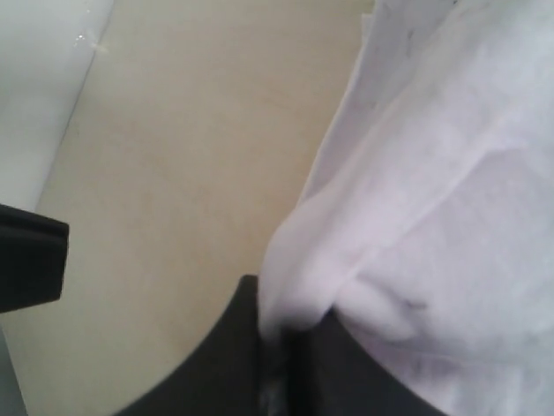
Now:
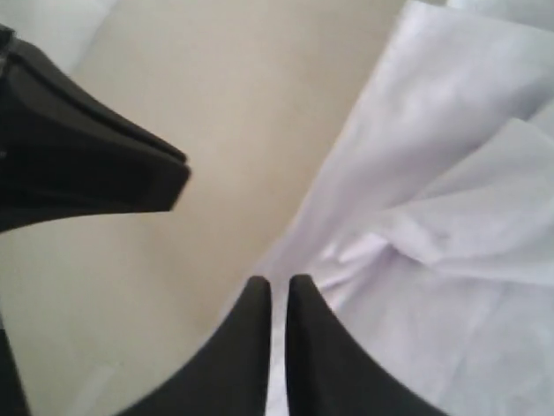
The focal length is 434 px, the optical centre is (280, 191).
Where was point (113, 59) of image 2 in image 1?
[96, 126]
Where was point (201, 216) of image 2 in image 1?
[184, 277]
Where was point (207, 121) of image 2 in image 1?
[181, 171]
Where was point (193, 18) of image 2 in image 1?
[160, 70]
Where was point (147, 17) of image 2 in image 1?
[122, 78]
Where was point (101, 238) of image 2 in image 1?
[97, 315]
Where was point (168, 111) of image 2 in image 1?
[146, 169]
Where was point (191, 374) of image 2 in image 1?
on the gripper
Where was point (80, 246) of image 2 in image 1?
[80, 326]
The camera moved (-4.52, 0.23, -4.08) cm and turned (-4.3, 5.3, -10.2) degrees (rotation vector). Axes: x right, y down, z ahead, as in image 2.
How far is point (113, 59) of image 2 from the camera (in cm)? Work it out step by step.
Same point in image 1: (96, 126)
Lens distortion: small
Corrected for the turn = (96, 126) rotated by (4.3, -5.3, 10.2) degrees = (62, 51)
Disparity in x = 62 - 113 = -51 px
Pixels from centre = 62 - 280 = -218 px
Depth = (focal length · move right - pixels from centre · move ahead) / disparity = (434 · (-4.52) - (-218) · (-4.08)) / (-51) = (-1961.68 - 889.44) / (-51) = -2851.12 / (-51) = 55.9 cm
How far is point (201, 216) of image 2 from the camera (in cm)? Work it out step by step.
Same point in image 1: (184, 277)
Lens distortion: small
Corrected for the turn = (184, 277) rotated by (4.3, -5.3, 10.2) degrees = (131, 223)
Disparity in x = 131 - 201 = -70 px
Pixels from centre = 131 - 280 = -149 px
Depth = (focal length · move right - pixels from centre · move ahead) / disparity = (434 · (-4.52) - (-149) · (-4.08)) / (-70) = (-1961.68 - 607.92) / (-70) = -2569.6 / (-70) = 36.7 cm
